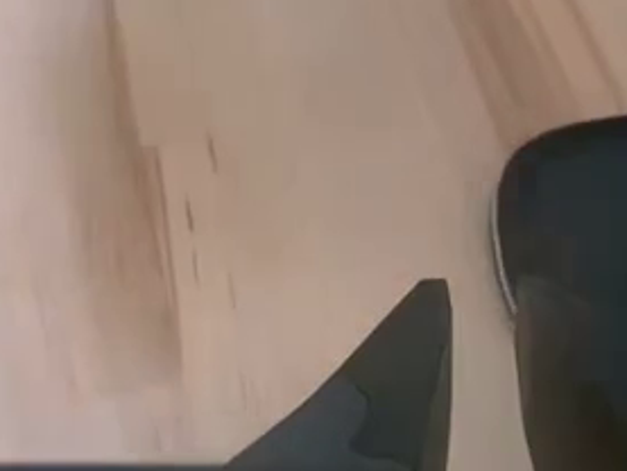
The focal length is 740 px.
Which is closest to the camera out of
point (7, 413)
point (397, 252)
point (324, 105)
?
point (7, 413)

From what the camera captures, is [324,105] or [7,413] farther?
[324,105]

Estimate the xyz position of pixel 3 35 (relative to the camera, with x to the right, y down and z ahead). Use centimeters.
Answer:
(-9.9, -6.5, 24.9)

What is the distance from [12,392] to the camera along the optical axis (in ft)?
0.663

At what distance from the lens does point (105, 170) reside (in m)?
0.229

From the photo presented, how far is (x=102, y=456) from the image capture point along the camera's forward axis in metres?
0.196

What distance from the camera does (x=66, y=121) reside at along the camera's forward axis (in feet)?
0.775

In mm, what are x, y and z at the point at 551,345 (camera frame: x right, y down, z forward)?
(27, 13, 83)

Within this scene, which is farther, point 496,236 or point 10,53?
point 10,53

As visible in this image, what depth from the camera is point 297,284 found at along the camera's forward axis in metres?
0.216

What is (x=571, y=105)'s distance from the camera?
9.66 inches

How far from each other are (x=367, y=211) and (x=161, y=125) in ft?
0.229

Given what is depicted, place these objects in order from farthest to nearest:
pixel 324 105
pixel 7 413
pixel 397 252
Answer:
pixel 324 105, pixel 397 252, pixel 7 413

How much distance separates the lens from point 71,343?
0.208m

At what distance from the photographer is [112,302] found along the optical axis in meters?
0.212

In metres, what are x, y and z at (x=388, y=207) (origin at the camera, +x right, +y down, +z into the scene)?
(0.024, -0.009, 0.227)

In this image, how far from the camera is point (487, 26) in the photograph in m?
0.259

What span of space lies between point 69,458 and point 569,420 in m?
0.150

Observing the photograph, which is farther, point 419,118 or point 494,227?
point 419,118

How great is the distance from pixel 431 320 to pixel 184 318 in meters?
0.133

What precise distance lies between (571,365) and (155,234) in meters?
0.163

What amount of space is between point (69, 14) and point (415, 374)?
0.719ft

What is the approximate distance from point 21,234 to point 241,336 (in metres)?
0.068
